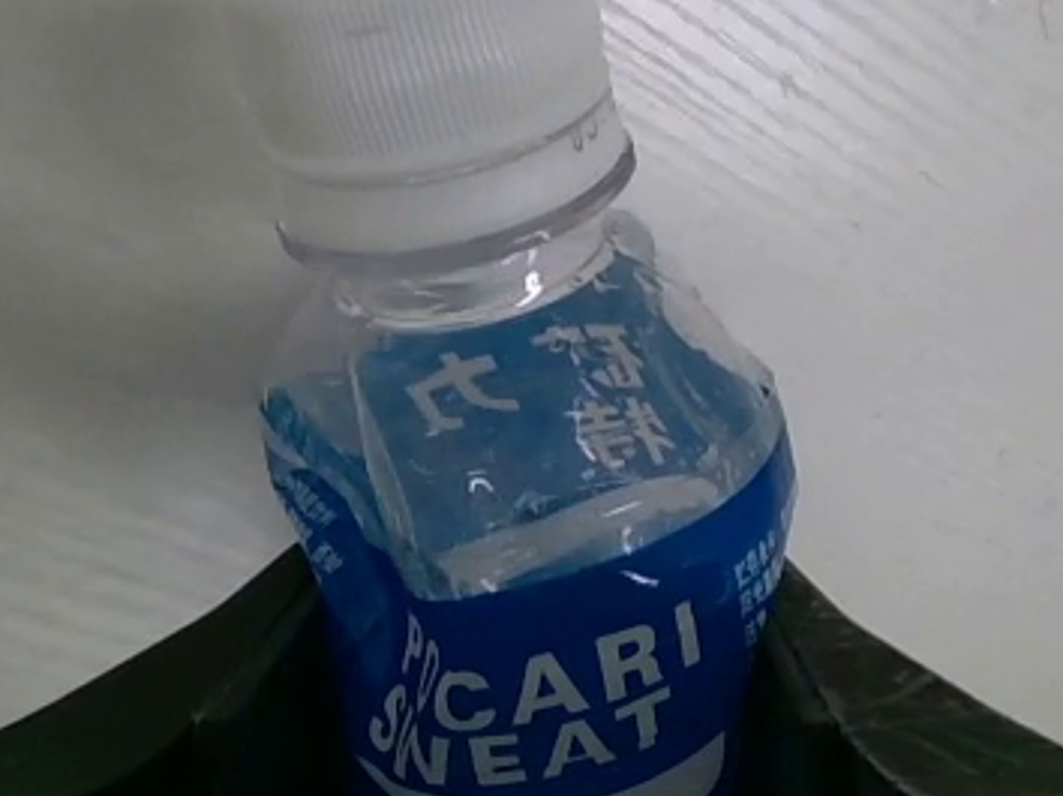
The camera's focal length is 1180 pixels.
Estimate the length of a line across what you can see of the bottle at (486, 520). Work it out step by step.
Physical span ≈ 4.5 cm
Opposite edges: (309, 558), (788, 456)
Span in pixels = √((788 − 309)² + (558 − 456)²) = 490 px
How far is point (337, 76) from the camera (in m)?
0.09
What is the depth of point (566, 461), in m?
0.10
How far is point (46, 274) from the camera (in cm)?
15.6
